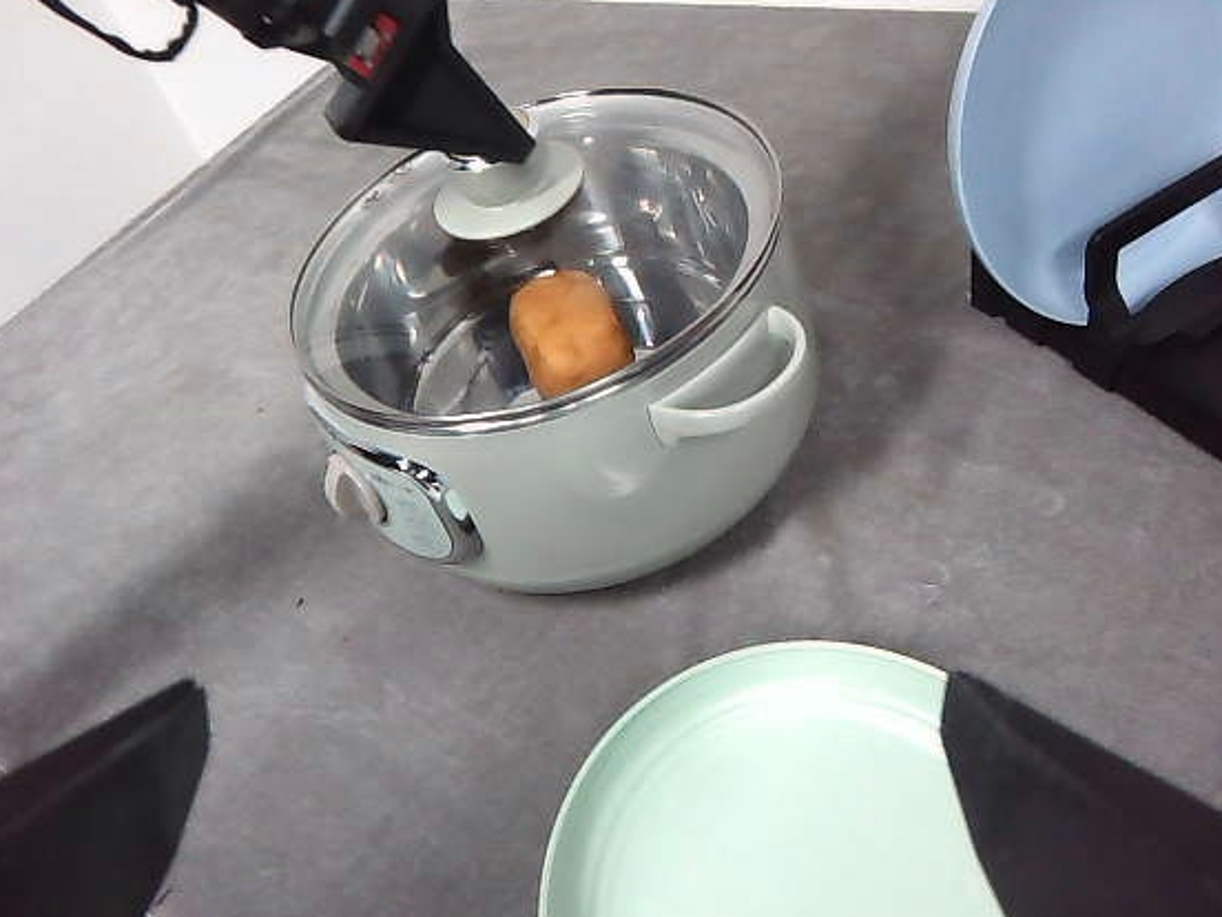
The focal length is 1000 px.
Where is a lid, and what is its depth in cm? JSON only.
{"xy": [401, 333], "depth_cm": 53.0}
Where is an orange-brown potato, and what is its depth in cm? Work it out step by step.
Position in the image: (567, 333)
Endpoints: (518, 349), (612, 309)
Size in pixels = √((612 - 518)² + (349 - 309)²) = 102 px
Real size ≈ 5.1 cm
Distance = focal length · real size / size in pixels = 1000 · 5.1 / 102 = 50.0 cm
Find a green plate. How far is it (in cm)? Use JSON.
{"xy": [760, 838], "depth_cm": 38.9}
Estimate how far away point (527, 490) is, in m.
0.42
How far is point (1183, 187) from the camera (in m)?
0.46
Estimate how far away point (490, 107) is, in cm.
41.9
